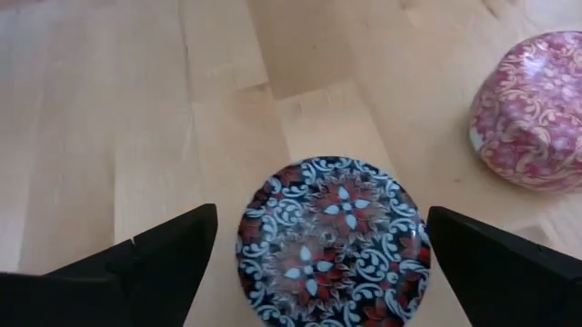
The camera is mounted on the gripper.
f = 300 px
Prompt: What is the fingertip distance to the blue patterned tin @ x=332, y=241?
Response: 2.1cm

